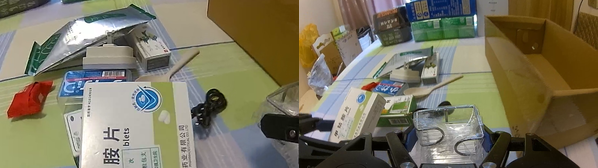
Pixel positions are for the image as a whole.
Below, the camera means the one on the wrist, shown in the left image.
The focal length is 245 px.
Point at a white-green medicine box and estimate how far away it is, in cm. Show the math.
Location: (138, 157)
Edges: (79, 165), (195, 166)
Span in pixels = √((195 - 79)² + (166 - 165)²) = 116 px
True span ≈ 6.7 cm
Distance = focal length · true span / span in pixels = 245 · 6.7 / 116 = 14.2 cm
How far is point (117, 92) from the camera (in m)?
0.15
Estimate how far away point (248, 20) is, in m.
0.34
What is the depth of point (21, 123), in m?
0.28
